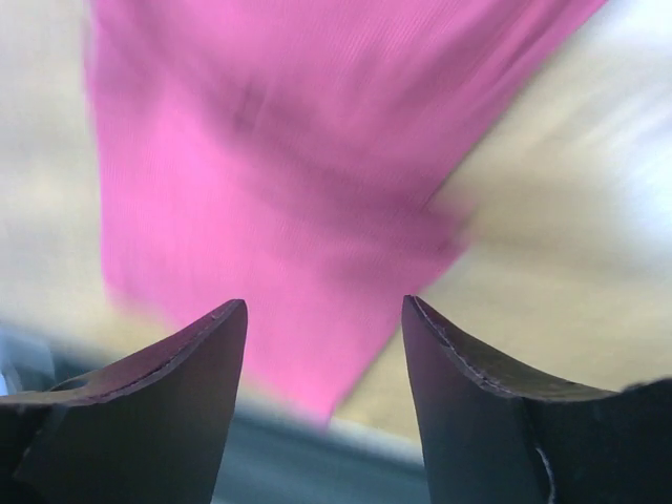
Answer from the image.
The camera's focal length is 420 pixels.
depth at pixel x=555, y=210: 16 centimeters
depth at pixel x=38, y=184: 29 centimeters
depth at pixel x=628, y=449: 4 centimeters
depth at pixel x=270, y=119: 19 centimeters
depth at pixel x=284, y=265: 23 centimeters
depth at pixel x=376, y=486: 28 centimeters
